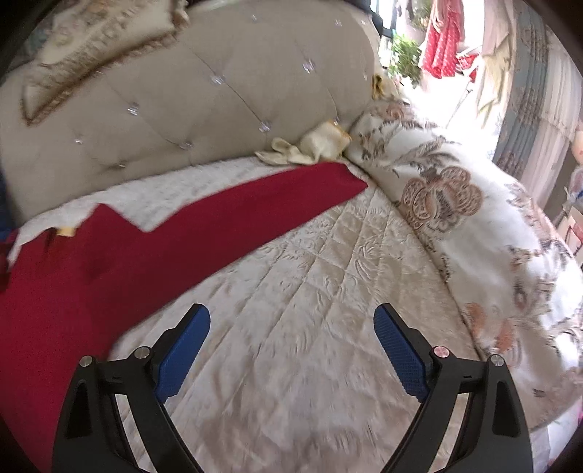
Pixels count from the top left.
[request] Locate the tufted backrest and estimate the distance from the camera (inches).
[reply] (190,109), 12 inches
[request] Find a floral pillow and give the pixel.
[reply] (456,204)
[request] Is a cream rag visible?
[reply] Yes
